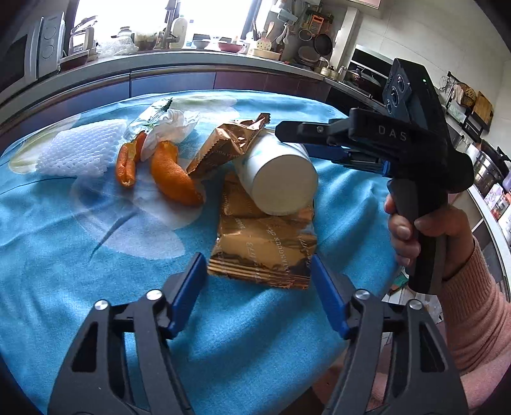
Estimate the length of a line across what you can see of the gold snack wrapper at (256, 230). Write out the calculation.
True size ≈ 7.0 cm
Edge pixels: (219, 223), (316, 242)
Size in pixels = sqrt((316 - 219)^2 + (242 - 223)^2) = 99 px
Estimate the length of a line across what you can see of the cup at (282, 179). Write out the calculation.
True size ≈ 6.5 cm
Edge pixels: (253, 140), (303, 207)
Size in pixels = sqrt((303 - 253)^2 + (207 - 140)^2) = 84 px
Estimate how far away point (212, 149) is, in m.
0.141
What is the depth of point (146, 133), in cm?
16.3
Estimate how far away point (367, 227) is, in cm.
18.3
